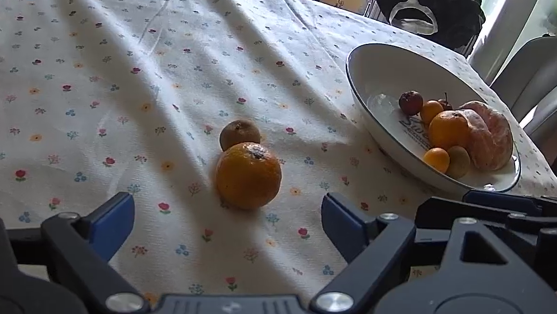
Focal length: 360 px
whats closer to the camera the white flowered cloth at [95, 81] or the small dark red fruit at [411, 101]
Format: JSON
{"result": "white flowered cloth"}
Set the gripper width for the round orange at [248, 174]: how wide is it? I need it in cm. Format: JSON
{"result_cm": 3.8}
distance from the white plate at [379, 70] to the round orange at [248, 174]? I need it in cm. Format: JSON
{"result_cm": 22.4}
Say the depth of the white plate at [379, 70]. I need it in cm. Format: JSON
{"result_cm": 34.8}
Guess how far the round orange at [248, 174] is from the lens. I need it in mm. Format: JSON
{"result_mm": 197}
